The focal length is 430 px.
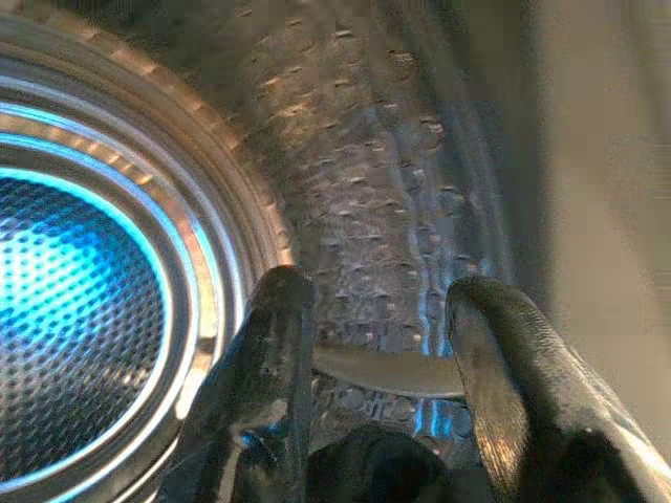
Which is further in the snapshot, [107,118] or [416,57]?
[107,118]

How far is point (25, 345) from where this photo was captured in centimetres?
43.6

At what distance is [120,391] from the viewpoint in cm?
47.5

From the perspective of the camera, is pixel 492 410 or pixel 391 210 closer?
pixel 492 410

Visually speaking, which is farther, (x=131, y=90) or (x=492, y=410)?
(x=131, y=90)

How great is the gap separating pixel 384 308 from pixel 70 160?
0.363 metres

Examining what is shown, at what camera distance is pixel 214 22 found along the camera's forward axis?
0.388 m

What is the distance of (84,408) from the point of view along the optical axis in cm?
45.8

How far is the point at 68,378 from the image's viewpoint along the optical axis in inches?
17.79

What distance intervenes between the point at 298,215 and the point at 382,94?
0.178 metres

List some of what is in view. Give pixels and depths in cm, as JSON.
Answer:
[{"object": "steel drum", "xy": [358, 189], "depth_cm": 41.2}, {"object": "blue-lit perforated back plate", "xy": [73, 304], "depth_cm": 45.4}]

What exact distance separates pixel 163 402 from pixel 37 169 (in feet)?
0.929

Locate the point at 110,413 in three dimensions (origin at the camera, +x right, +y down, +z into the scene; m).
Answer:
(-0.253, 0.180, 0.467)

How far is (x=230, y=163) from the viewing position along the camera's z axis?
0.486 metres

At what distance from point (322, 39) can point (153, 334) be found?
0.369 metres

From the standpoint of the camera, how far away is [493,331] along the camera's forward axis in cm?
7.3

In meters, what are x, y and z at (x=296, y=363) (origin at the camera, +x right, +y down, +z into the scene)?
(-0.007, 0.017, 0.064)

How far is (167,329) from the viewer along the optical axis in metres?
0.498
